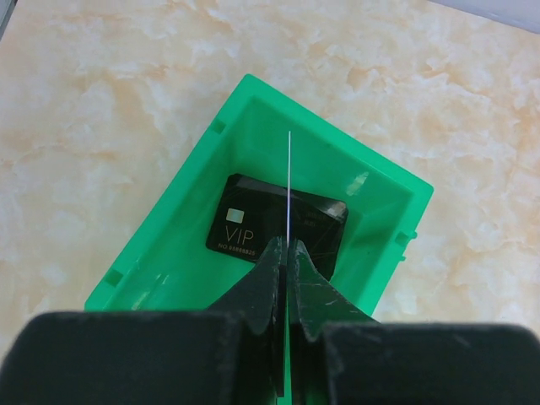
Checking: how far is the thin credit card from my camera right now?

about 260mm

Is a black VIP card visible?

yes

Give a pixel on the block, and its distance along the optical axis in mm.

not found

